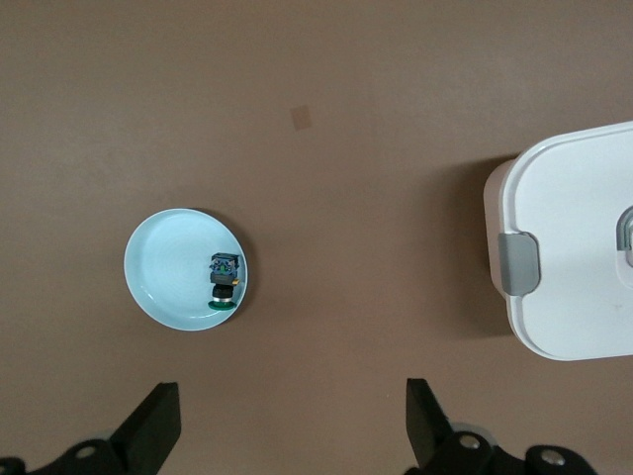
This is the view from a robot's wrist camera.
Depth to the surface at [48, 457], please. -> 661 millimeters.
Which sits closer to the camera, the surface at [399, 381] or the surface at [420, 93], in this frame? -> The surface at [420, 93].
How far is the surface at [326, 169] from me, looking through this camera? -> 532 millimeters.
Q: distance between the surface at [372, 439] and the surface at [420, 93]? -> 525 millimeters.
